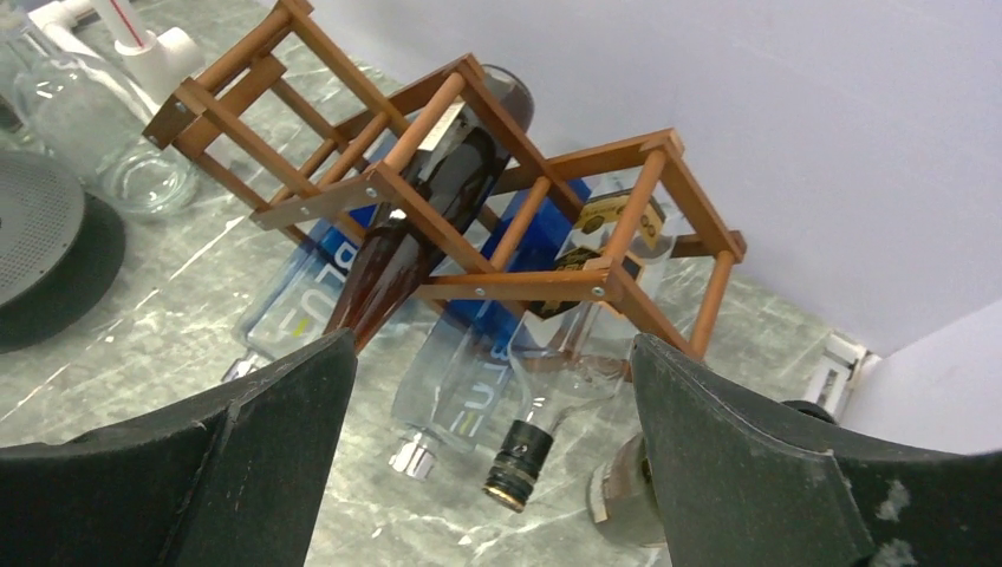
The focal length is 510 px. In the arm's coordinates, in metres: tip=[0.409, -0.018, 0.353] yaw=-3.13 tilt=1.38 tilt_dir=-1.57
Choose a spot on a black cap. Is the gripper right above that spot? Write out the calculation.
Black cap: at (521, 461)
Where the gripper would land: (488, 464)
Gap right in the picture ≈ 0.020 m
Gap up in the picture ≈ 0.000 m
Picture right, in the arm's axes = (cos(yaw), sin(yaw)) = (cos(-3.13), sin(-3.13)) = (-1.000, -0.012)
Picture up, in the arm's axes = (-sin(yaw), cos(yaw)) = (0.012, -1.000)
Move = gap right * picture right + gap up * picture up = 0.020 * (-1.000, -0.012) + 0.000 * (0.012, -1.000) = (-0.020, 0.000) m
New position = tip + move = (0.409, -0.018) + (-0.020, 0.000) = (0.389, -0.018) m
Distance to move = sqrt((-0.020)^2 + 0.000^2) = 0.02000 m
Lined up (within 0.02 m)? 0.02000 >= 0.02, so no
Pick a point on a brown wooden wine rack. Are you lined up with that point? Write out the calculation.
Brown wooden wine rack: at (520, 223)
Where the gripper would land: (488, 464)
Gap right in the picture ≈ 0.020 m
Gap up in the picture ≈ 0.175 m
Picture right, in the arm's axes = (cos(yaw), sin(yaw)) = (cos(-3.13), sin(-3.13)) = (-1.000, -0.012)
Picture up, in the arm's axes = (-sin(yaw), cos(yaw)) = (0.012, -1.000)
Move = gap right * picture right + gap up * picture up = 0.020 * (-1.000, -0.012) + 0.175 * (0.012, -1.000) = (-0.018, -0.175) m
New position = tip + move = (0.409, -0.018) + (-0.018, -0.175) = (0.391, -0.193) m
Distance to move = sqrt((-0.018)^2 + (-0.175)^2) = 0.176 m
Lined up (within 0.02 m)? 0.176 >= 0.02, so no
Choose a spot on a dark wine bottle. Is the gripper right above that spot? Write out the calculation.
Dark wine bottle: at (409, 242)
Where the gripper would land: (488, 464)
Gap right in the picture ≈ -0.064 m
Gap up in the picture ≈ 0.158 m
Picture right, in the arm's axes = (cos(yaw), sin(yaw)) = (cos(-3.13), sin(-3.13)) = (-1.000, -0.012)
Picture up, in the arm's axes = (-sin(yaw), cos(yaw)) = (0.012, -1.000)
Move = gap right * picture right + gap up * picture up = -0.064 * (-1.000, -0.012) + 0.158 * (0.012, -1.000) = (0.066, -0.157) m
New position = tip + move = (0.409, -0.018) + (0.066, -0.157) = (0.475, -0.175) m
Distance to move = sqrt(0.066^2 + (-0.157)^2) = 0.170 m
Lined up (within 0.02 m)? 0.170 >= 0.02, so no
